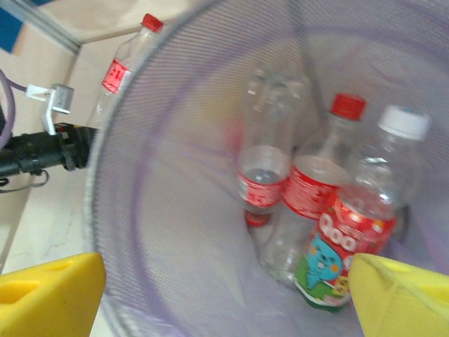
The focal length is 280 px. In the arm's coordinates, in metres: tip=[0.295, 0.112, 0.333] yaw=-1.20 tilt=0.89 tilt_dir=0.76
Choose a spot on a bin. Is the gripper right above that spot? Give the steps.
Bin: at (175, 266)
Spot straight below the gripper: (313, 265)
Gap right in the image ≈ -0.100 m
Gap up in the image ≈ -0.002 m
Image right, in the arm's axes = (cos(yaw), sin(yaw)) = (cos(-1.20), sin(-1.20)) = (0.362, -0.932)
Image up, in the arm's axes = (-sin(yaw), cos(yaw)) = (0.932, 0.362)
Move = gap right · image right + gap up · image up = -0.100 · (0.362, -0.932) + (-0.002) · (0.932, 0.362) = (-0.038, 0.092) m
Target = tip + move = (0.295, 0.112) + (-0.038, 0.092) = (0.257, 0.204) m
Distance to move = √((-0.038)² + 0.092²) = 0.100 m
Lined up (within 0.02 m)? 0.100 ≥ 0.02, so no
